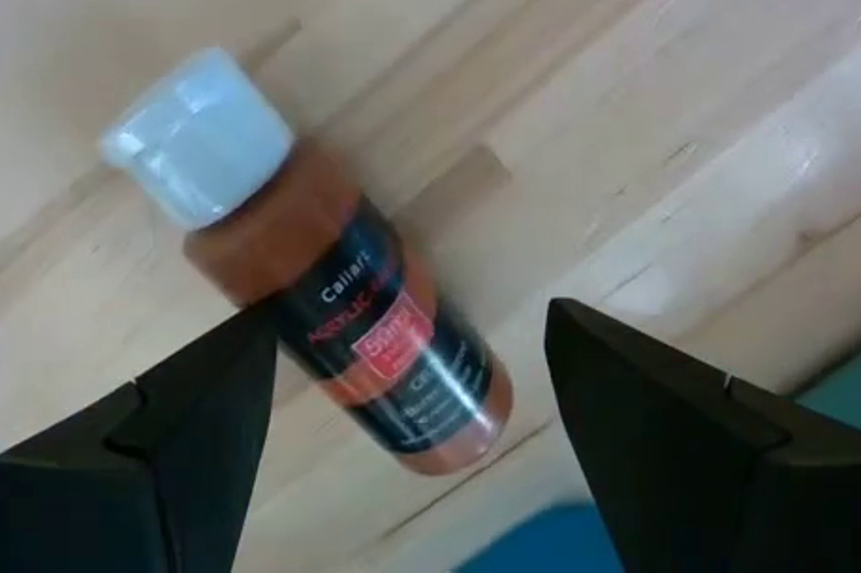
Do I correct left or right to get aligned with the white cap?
left
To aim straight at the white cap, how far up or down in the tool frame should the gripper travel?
35 mm up
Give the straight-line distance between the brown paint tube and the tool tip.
~28 mm
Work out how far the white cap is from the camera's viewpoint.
~98 mm
